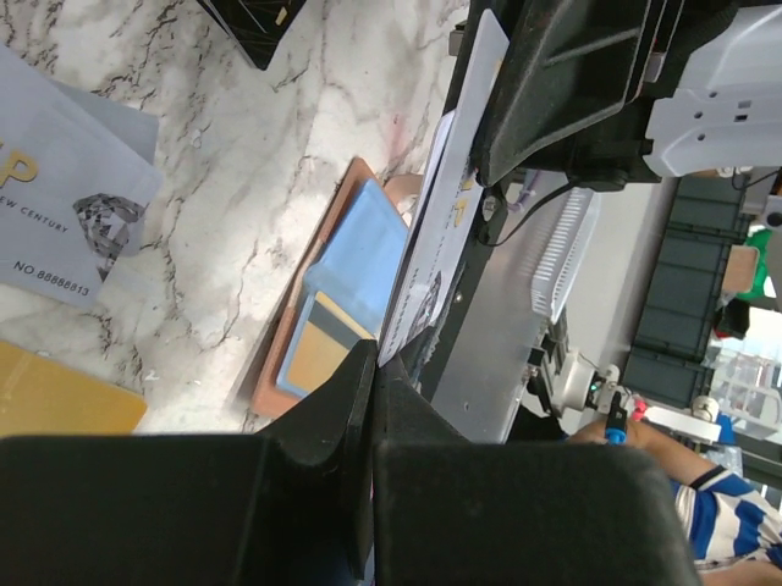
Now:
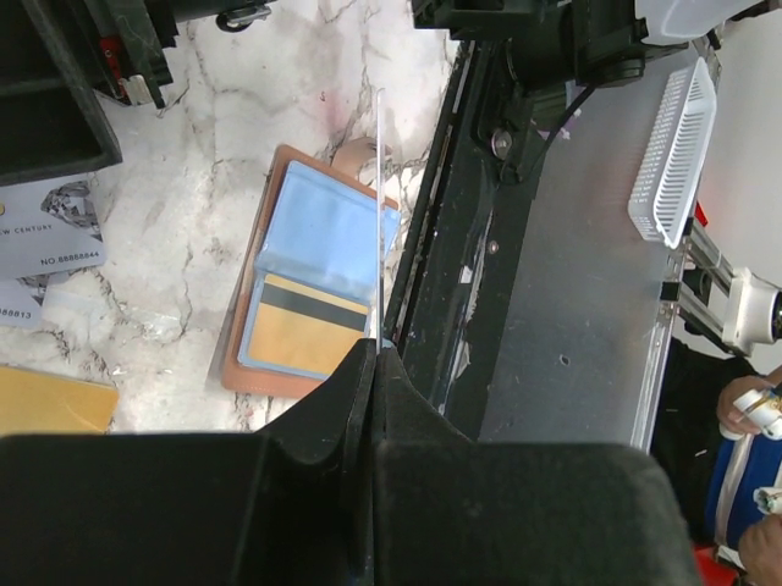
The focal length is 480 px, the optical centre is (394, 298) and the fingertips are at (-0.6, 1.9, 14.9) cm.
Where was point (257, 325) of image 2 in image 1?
[299, 345]
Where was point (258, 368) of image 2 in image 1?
[288, 392]
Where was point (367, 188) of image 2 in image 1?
[403, 221]
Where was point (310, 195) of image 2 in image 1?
[372, 217]
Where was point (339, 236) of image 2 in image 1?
[375, 264]
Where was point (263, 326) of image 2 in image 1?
[303, 346]
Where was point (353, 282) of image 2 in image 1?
[370, 311]
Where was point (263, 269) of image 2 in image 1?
[313, 283]
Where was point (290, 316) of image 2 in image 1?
[323, 339]
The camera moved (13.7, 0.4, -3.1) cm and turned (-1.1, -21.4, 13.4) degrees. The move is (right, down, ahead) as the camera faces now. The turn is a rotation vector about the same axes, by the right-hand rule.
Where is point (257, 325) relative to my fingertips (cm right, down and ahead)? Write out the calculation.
Same point in image 1: (299, 345)
Lens distortion: small
Without the rotation = (299, 345) rotated by (1.1, 21.4, -13.4) degrees = (491, 335)
Parallax in x = 491 - 257 = 234 px
Pixels from centre = 491 - 394 = 97 px
Depth = (focal length * move right - pixels from centre * move ahead) / parallax = (480 * 13.7 - 97 * (-3.1)) / 234 = (6576 - (-300.7)) / 234 = 6876.7 / 234 = 29.4 cm
Right of the camera = (x - centre x) * depth / focal length = (257 - 394) * 29.4 / 480 = -8.4 cm
Down from the camera = (y - centre y) * depth / focal length = (325 - 298) * 29.4 / 480 = 1.7 cm
From the fingertips = (right, down, depth) - fingertips = (-8.4, 1.7, 29.4) - (-0.6, 1.9, 14.9) = (-7.8, -0.2, 14.5) cm
Would closing now pinch that exact spot? no
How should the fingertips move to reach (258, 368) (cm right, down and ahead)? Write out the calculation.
Same point in image 1: (288, 392)
Lens distortion: small
Without the rotation = (288, 392) rotated by (1.1, 21.4, -13.4) degrees = (492, 383)
Parallax in x = 492 - 258 = 234 px
Pixels from centre = 492 - 394 = 98 px
Depth = (focal length * move right - pixels from centre * move ahead) / parallax = (480 * 13.7 - 98 * (-3.1)) / 234 = (6576 - (-303.8)) / 234 = 6879.8 / 234 = 29.4 cm
Right of the camera = (x - centre x) * depth / focal length = (258 - 394) * 29.4 / 480 = -8.3 cm
Down from the camera = (y - centre y) * depth / focal length = (368 - 298) * 29.4 / 480 = 4.3 cm
From the fingertips = (right, down, depth) - fingertips = (-8.3, 4.3, 29.4) - (-0.6, 1.9, 14.9) = (-7.7, 2.4, 14.5) cm
Would closing now pinch that exact spot? no
